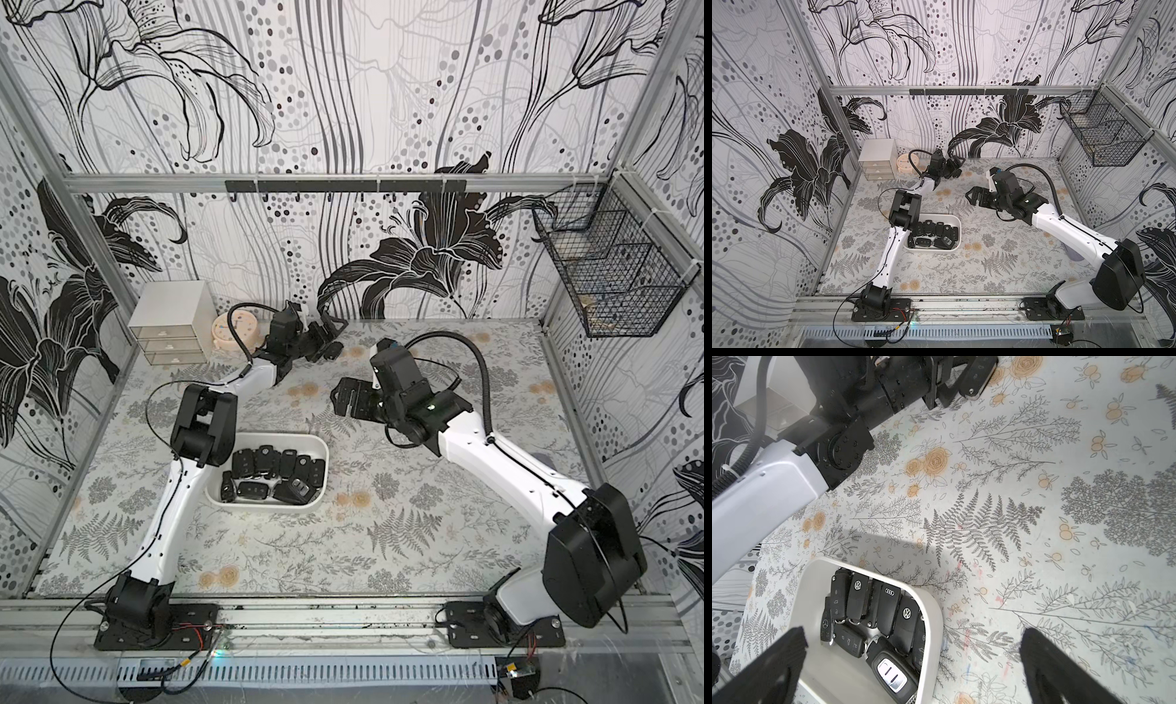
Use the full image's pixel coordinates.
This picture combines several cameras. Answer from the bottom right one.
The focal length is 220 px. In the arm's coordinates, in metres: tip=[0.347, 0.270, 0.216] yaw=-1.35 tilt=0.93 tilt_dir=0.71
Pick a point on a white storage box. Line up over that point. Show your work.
White storage box: pixel (930, 607)
Spot straight below the gripper: (1005, 612)
Error right in the picture ≈ -0.074 m
Error up in the picture ≈ 0.005 m
Picture right, in the arm's axes = (cos(yaw), sin(yaw)) = (cos(-1.35), sin(-1.35)) = (0.219, -0.976)
Picture up, in the arm's axes = (-sin(yaw), cos(yaw)) = (0.976, 0.219)
Move = error right × picture right + error up × picture up = -0.074 × (0.219, -0.976) + 0.005 × (0.976, 0.219) = (-0.011, 0.073) m
New position = tip + move = (0.347, 0.270) + (-0.011, 0.073) = (0.336, 0.343) m
Length of the move = √((-0.011)² + 0.073²) = 0.074 m
Lined up to begin with (within 0.02 m)? 0.074 ≥ 0.02, so no
